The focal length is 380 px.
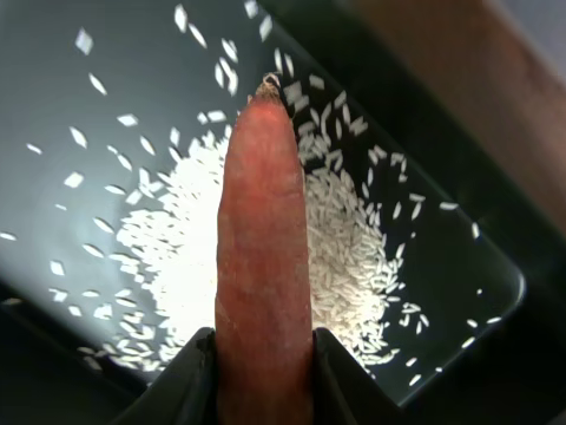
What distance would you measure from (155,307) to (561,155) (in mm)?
185

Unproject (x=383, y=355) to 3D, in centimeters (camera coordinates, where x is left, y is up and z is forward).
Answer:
(-4.7, -6.7, 18.3)

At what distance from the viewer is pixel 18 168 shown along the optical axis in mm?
147

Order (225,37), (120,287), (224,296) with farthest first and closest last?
(120,287) → (225,37) → (224,296)

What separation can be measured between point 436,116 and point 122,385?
0.18 meters

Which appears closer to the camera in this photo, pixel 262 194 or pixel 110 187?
pixel 262 194

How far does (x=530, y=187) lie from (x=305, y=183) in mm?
97

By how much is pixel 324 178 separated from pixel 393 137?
3.2cm

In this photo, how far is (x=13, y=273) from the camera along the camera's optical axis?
15.8cm

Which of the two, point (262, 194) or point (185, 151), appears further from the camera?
point (185, 151)

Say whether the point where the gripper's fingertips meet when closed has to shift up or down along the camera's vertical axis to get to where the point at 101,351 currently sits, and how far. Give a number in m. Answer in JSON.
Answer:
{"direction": "down", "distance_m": 0.030}

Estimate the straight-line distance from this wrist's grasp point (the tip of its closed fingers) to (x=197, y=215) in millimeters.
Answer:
75

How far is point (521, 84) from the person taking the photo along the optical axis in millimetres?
157

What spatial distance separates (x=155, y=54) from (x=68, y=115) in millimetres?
41

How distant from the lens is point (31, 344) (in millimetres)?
161

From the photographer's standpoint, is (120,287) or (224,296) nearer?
(224,296)

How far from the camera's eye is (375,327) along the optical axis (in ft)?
0.58

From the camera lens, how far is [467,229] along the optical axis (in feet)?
0.56

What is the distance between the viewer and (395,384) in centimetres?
18.8

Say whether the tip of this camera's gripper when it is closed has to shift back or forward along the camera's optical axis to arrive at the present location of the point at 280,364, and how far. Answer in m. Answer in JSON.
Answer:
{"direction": "back", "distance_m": 0.017}

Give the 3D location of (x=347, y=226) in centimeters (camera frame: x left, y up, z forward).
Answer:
(-2.7, -0.6, 16.3)

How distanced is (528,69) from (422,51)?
0.144ft

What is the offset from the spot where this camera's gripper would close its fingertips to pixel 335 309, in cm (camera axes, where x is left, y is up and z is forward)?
(-3.0, -0.9, 7.6)

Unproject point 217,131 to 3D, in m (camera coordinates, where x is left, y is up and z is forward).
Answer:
(0.026, 0.032, 0.150)

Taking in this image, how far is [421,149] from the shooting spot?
16.0cm

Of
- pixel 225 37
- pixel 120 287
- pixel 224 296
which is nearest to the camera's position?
pixel 224 296

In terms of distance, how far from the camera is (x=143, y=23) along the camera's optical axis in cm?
13.7
